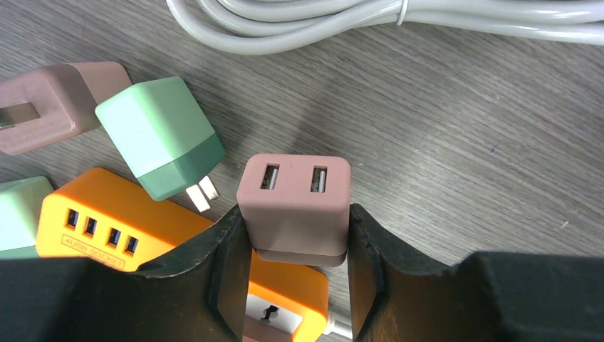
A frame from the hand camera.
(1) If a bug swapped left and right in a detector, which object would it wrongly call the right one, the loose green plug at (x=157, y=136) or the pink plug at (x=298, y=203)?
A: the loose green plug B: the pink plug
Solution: A
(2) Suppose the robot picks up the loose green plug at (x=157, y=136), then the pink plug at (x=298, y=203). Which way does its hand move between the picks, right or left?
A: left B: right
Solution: B
